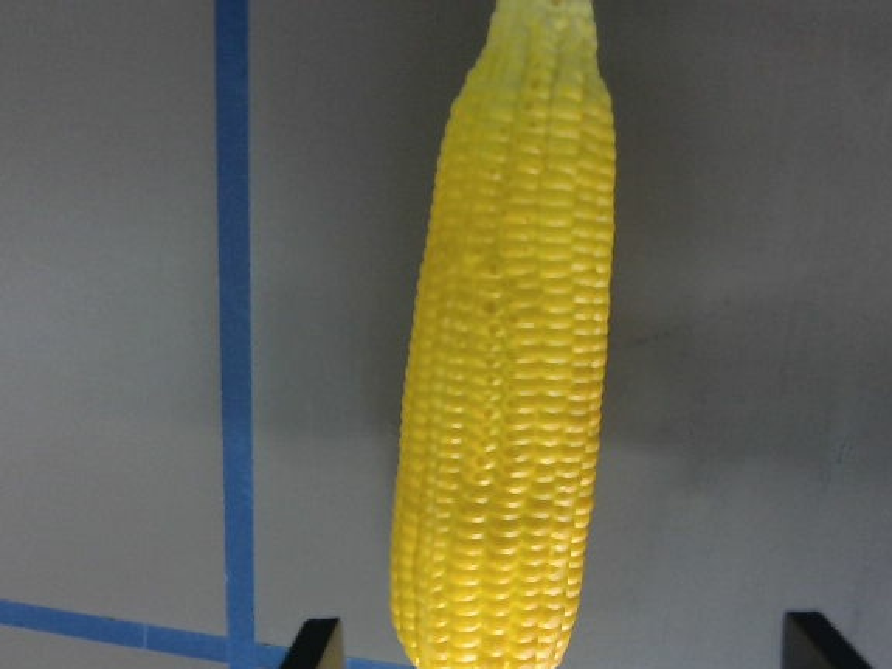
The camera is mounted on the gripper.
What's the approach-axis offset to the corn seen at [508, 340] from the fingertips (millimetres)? 5 millimetres
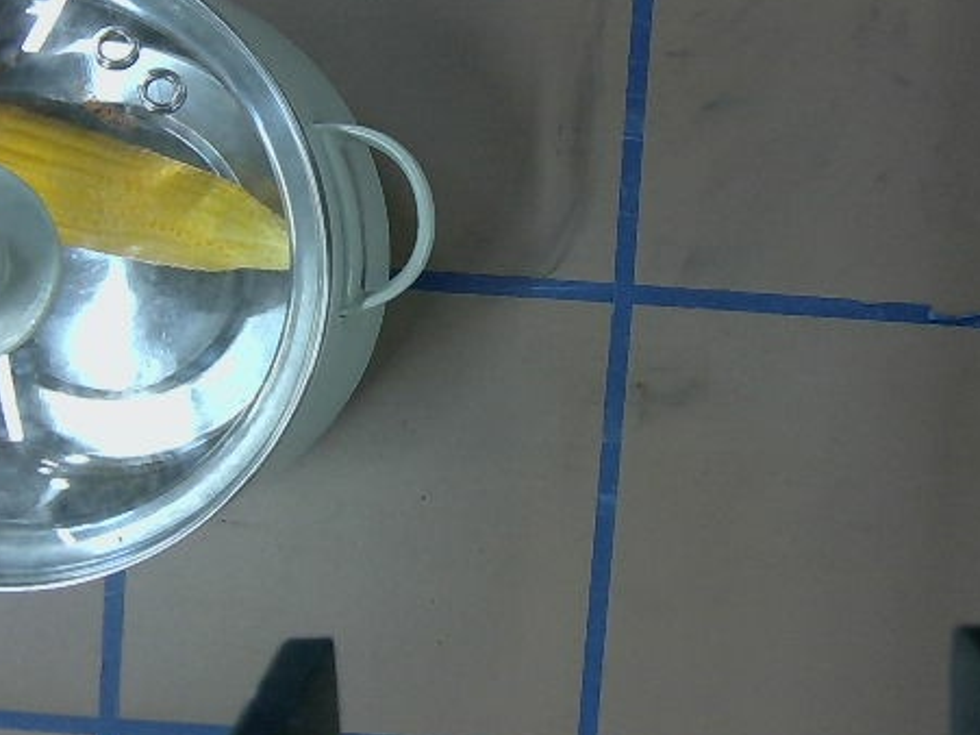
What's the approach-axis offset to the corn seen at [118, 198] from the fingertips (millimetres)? 250 millimetres
